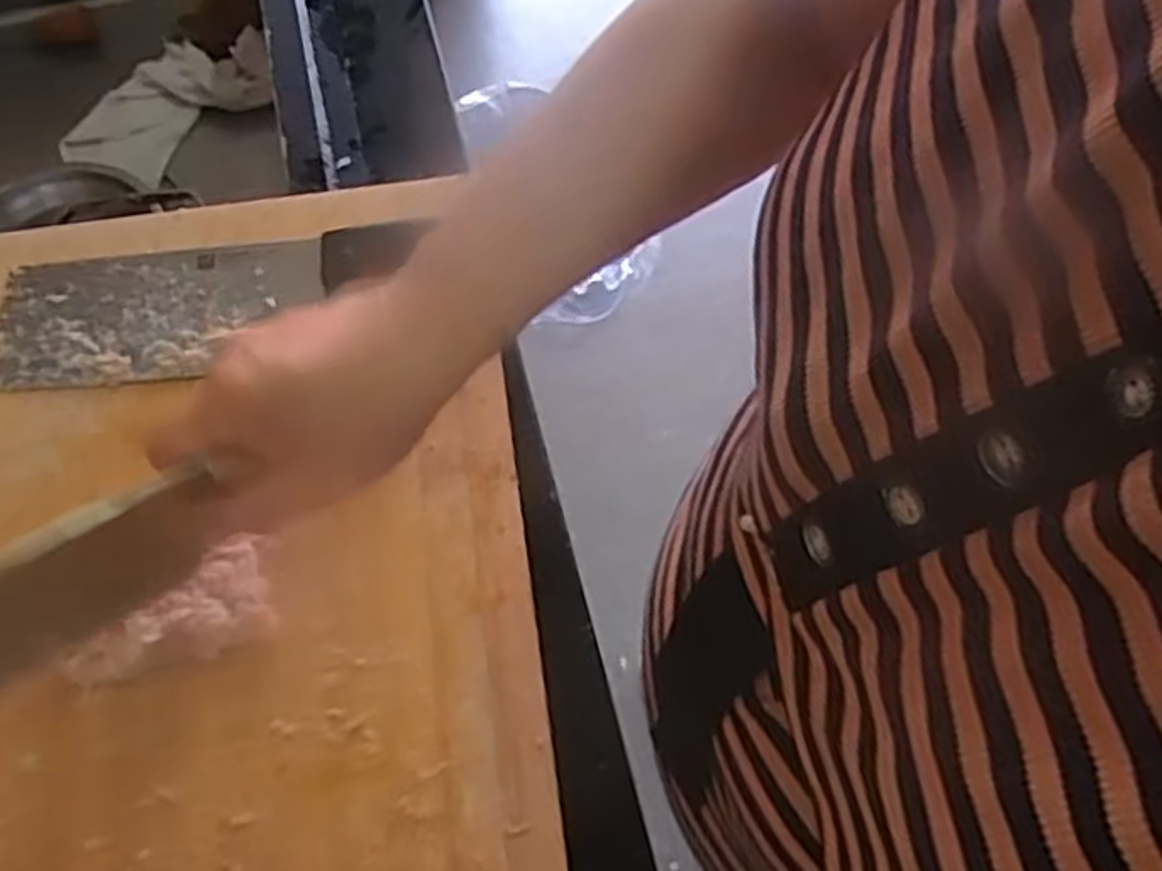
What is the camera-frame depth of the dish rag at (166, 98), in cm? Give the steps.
Opposite edges: (70, 164), (253, 27)
Physical size across the view ≈ 19.3 cm
Size in the image = √((253 - 70)² + (164 - 27)²) = 229 px
Focal length ≈ 1030 px
Depth = focal length × physical size / size in the image = 1030 × 19.3 / 229 = 86.8 cm
